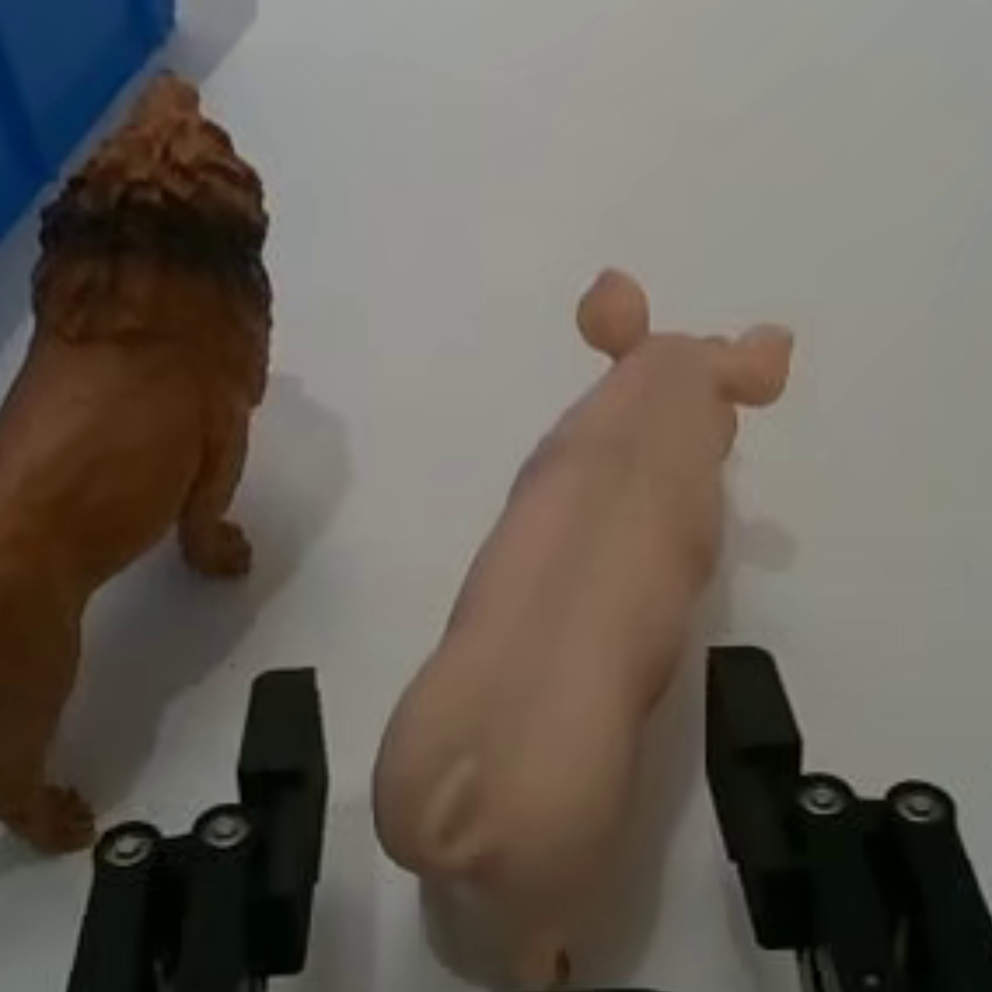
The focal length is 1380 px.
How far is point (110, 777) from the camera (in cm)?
19.9
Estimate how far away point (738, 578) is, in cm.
21.8
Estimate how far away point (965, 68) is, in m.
0.295
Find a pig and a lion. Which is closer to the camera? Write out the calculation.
Pig: pixel (518, 731), depth ≈ 15.2 cm
Lion: pixel (113, 452), depth ≈ 17.4 cm
Depths: 15.2 < 17.4
Answer: pig
